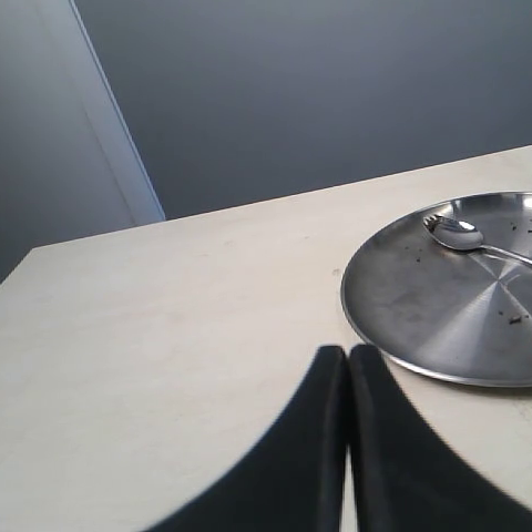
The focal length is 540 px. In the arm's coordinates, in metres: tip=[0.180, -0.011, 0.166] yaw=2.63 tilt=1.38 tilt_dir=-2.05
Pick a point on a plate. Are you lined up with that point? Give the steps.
Plate: at (453, 323)
Where the gripper would land if lowered straight down: below the image
Offset right in the image ≈ 0.054 m
Offset up in the image ≈ 0.251 m
Image right, in the arm's axes = (cos(yaw), sin(yaw)) = (cos(2.63), sin(2.63)) = (-0.872, 0.490)
Image up, in the arm's axes = (-sin(yaw), cos(yaw)) = (-0.490, -0.872)
Move = offset right × image right + offset up × image up = 0.054 × (-0.872, 0.490) + 0.251 × (-0.490, -0.872) = (-0.170, -0.192) m
Target = tip + move = (0.180, -0.011) + (-0.170, -0.192) = (0.010, -0.203) m
Length of the move = √((-0.170)² + (-0.192)²) = 0.256 m
Lined up (within 0.02 m)? 0.256 ≥ 0.02, so no
